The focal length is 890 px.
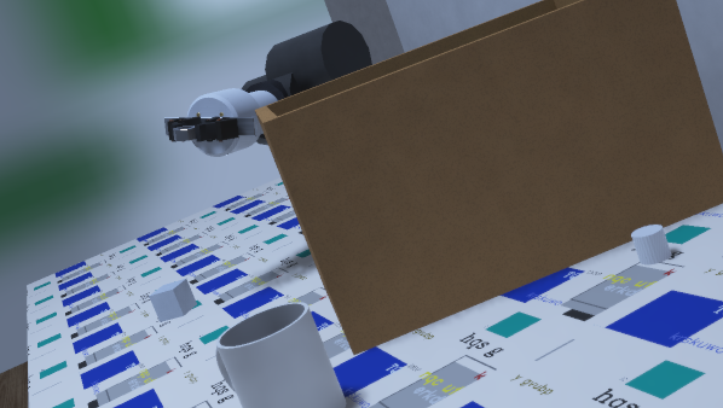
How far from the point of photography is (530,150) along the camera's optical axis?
0.785 meters

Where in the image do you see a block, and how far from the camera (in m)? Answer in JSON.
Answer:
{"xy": [173, 299], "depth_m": 1.143}

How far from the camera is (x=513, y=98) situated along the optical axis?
30.56 inches

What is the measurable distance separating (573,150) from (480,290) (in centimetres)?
15.0

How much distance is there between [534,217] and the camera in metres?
0.795

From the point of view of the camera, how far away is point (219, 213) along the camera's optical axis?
6.181 ft

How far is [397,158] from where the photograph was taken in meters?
0.769

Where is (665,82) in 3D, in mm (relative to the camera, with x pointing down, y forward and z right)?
(-109, 795, 272)

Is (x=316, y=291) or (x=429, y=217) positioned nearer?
(x=429, y=217)

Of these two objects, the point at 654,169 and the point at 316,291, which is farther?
the point at 316,291

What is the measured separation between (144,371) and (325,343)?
245mm

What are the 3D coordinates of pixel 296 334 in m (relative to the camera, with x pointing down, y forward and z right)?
(0.096, 0.657, -0.048)

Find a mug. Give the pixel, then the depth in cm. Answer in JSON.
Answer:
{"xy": [281, 374], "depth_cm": 65.2}

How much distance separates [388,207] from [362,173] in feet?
0.125

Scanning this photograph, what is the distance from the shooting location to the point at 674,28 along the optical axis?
0.788 m

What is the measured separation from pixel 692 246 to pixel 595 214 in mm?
91

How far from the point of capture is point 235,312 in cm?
107.4

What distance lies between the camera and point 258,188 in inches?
79.66

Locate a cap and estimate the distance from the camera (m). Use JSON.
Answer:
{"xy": [651, 244], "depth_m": 0.736}

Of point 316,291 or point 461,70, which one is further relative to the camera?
point 316,291
